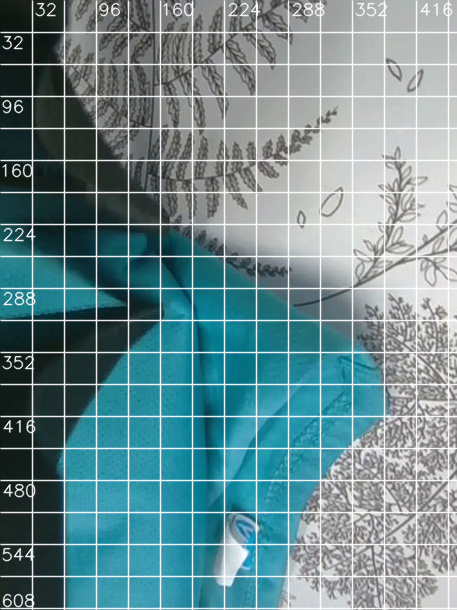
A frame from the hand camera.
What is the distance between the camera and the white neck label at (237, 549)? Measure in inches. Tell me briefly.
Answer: About 7.2 in from the camera.
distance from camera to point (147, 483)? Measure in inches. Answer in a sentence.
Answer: The camera is 6.3 in from point (147, 483).
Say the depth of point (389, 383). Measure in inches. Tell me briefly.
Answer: 5.8 in.
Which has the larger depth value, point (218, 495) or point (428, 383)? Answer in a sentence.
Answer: Point (218, 495) sits farther back.
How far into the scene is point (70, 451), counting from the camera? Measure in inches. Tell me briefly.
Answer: Roughly 6.4 in.
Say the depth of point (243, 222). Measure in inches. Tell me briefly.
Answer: Depth: 5.6 in.
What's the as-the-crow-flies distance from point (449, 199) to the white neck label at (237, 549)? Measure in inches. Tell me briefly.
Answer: Just about 5.3 in.
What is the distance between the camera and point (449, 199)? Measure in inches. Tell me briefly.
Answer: Approximately 4.7 in.
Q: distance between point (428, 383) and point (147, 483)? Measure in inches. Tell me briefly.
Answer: roughly 3.4 in
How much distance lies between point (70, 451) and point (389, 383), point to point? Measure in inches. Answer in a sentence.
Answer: I'd say 3.8 in.
